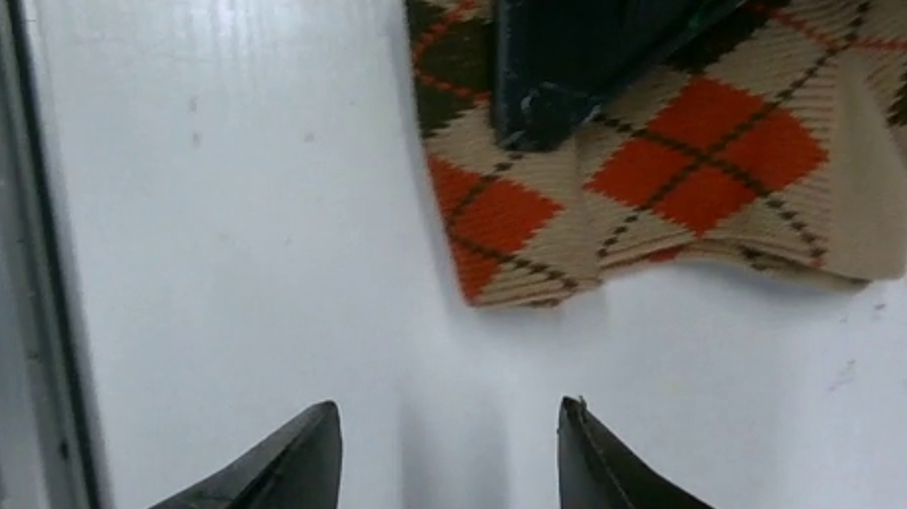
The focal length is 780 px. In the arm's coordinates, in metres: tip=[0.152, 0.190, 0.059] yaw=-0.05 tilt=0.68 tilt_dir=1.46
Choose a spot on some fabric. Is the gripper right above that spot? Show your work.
Fabric: at (790, 144)
Where the gripper would land: (445, 355)
Gap right in the image ≈ 0.078 m
Gap up in the image ≈ 0.053 m
Image right, in the arm's axes = (cos(yaw), sin(yaw)) = (cos(-0.05), sin(-0.05)) = (0.999, -0.050)
Image up, in the arm's axes = (-sin(yaw), cos(yaw)) = (0.050, 0.999)
Move = gap right × image right + gap up × image up = 0.078 × (0.999, -0.050) + 0.053 × (0.050, 0.999) = (0.081, 0.049) m
Target = tip + move = (0.152, 0.190) + (0.081, 0.049) = (0.233, 0.239) m
Distance to move = √(0.081² + 0.049²) = 0.095 m
Lined up (within 0.02 m)? 0.095 ≥ 0.02, so no
